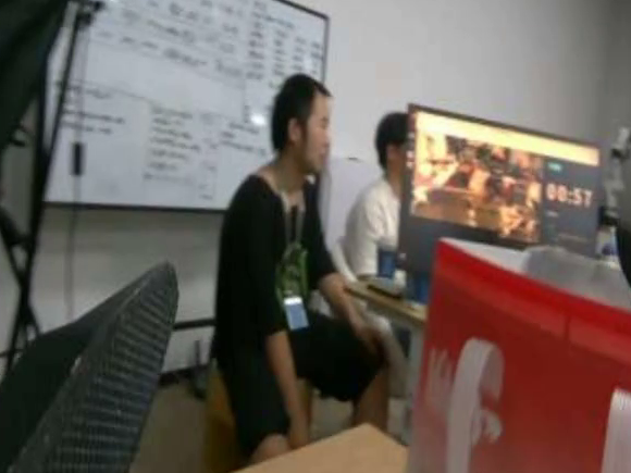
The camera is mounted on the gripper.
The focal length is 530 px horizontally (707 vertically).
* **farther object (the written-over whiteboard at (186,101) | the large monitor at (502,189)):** written-over whiteboard
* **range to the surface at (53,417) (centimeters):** 8
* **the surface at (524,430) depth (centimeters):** 35
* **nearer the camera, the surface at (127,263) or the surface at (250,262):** surface at (250,262)
